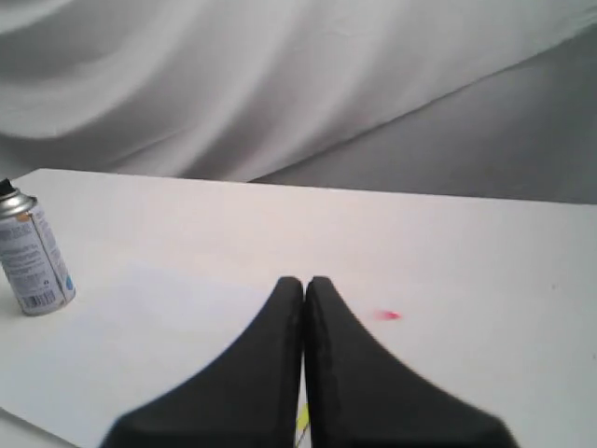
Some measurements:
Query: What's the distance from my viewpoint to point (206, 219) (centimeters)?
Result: 75.0 cm
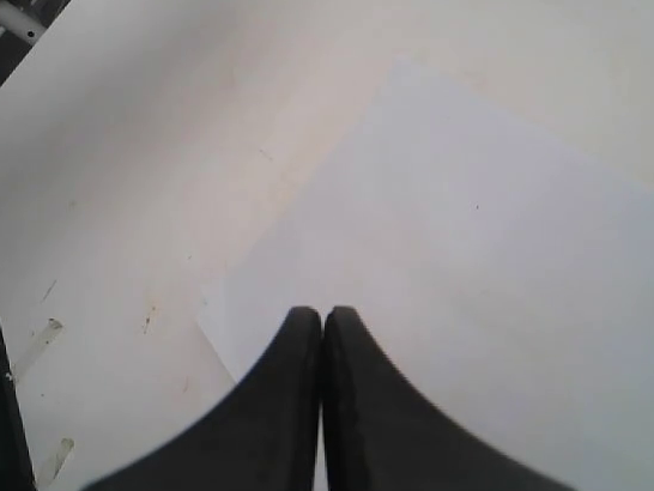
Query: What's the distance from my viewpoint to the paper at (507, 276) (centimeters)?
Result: 31.3 cm
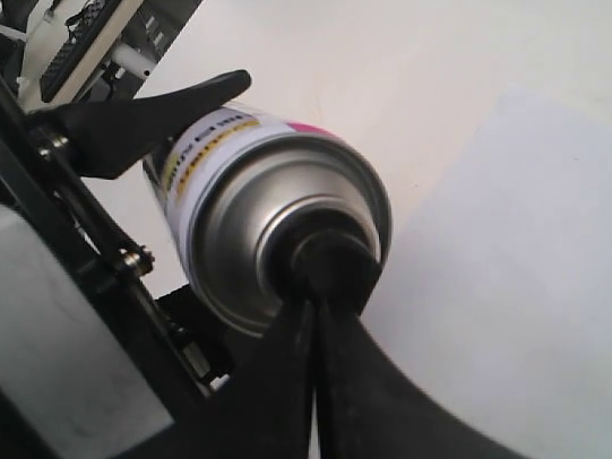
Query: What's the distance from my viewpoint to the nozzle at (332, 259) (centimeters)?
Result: 12.9 cm
